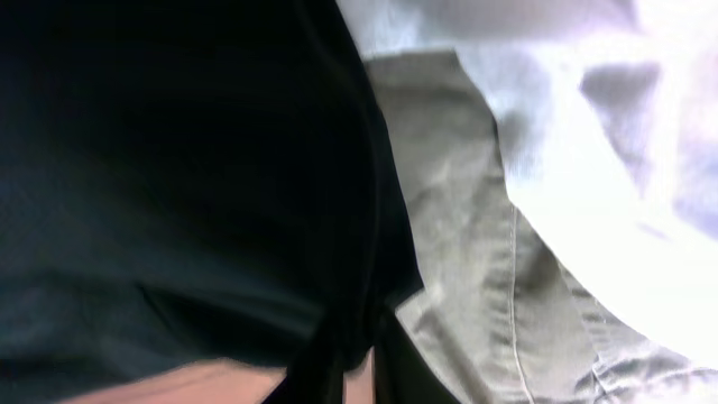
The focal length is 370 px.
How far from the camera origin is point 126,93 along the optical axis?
9.5 centimetres

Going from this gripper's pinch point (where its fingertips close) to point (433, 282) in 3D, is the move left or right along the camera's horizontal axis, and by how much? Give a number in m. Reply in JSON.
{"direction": "right", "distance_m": 0.029}

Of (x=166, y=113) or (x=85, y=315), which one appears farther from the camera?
(x=85, y=315)

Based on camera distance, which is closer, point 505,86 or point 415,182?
point 505,86

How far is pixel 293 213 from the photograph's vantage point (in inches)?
4.48

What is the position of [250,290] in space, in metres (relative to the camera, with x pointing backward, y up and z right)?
(-0.122, -0.030, -0.035)

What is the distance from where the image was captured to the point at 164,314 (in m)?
0.134

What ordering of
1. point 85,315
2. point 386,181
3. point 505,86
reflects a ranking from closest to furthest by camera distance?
point 505,86 < point 386,181 < point 85,315

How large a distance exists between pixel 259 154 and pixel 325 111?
23 millimetres

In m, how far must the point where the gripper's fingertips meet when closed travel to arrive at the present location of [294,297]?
0.035

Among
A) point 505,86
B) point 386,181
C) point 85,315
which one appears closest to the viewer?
point 505,86

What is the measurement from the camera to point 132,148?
0.338 feet

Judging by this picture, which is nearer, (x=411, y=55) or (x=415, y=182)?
(x=411, y=55)

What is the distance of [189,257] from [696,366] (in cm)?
20.8

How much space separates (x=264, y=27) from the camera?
87mm

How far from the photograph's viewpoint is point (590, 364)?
0.138 m

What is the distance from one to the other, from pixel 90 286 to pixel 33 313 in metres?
0.029

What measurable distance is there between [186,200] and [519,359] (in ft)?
0.443

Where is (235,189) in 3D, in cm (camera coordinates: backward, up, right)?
(-11.0, 0.3, -3.6)

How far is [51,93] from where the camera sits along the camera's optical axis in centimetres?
9.4

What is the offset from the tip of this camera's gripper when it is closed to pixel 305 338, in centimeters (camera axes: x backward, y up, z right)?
(-3.9, -1.6, -1.8)

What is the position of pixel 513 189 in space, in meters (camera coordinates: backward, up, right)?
(-0.100, 0.003, 0.044)

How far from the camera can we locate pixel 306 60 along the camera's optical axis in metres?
0.092

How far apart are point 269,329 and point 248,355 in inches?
0.75

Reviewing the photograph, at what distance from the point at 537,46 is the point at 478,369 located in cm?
12.9

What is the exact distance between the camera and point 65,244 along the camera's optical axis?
0.390 ft

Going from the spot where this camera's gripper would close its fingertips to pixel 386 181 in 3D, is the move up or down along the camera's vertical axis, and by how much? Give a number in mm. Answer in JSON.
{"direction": "up", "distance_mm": 41}
